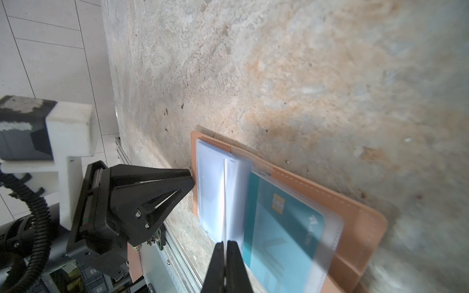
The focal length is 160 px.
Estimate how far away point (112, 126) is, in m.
0.59
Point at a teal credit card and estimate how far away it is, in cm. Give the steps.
Pixel: (284, 223)
Edges: (244, 225), (332, 256)
Apparent size = √((332 − 244)² + (256 − 225)²) = 93 px
Actual size ≈ 6.1 cm
Depth = focal length × actual size / apparent size = 160 × 6.1 / 93 = 10.5 cm
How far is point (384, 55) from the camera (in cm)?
6.8
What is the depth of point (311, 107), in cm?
9.3
